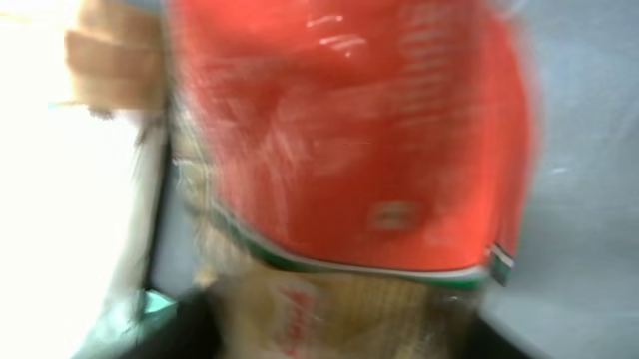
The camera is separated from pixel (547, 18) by 3.3 inches.
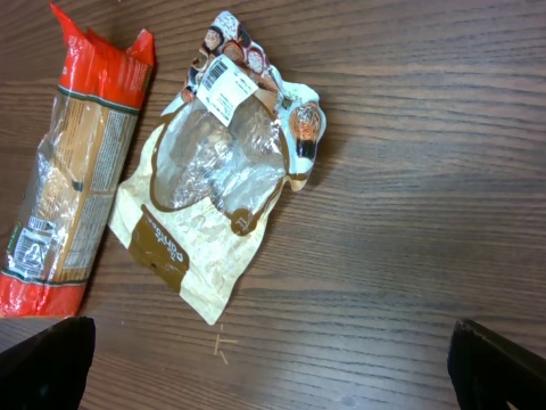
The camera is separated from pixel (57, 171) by 12.6 inches.
